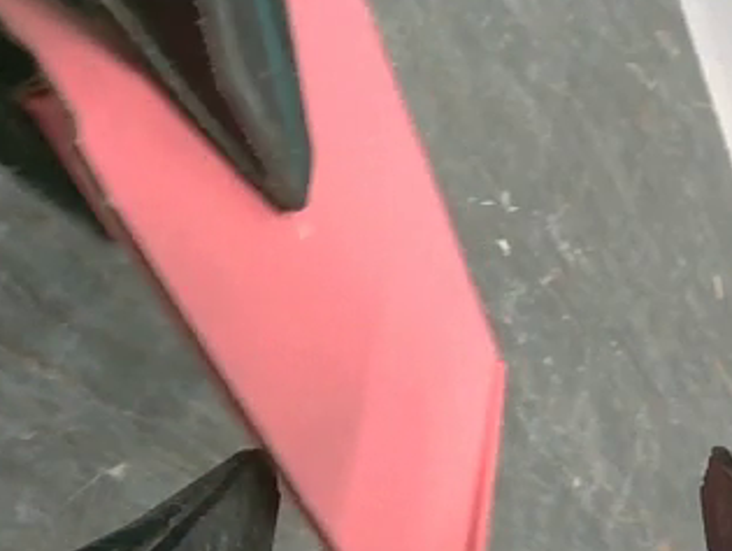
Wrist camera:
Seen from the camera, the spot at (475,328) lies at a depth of 23.5 cm.
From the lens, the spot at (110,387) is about 27.5 cm away.
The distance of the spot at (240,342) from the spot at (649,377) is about 46.5 cm.
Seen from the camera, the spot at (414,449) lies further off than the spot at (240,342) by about 5.1 cm.
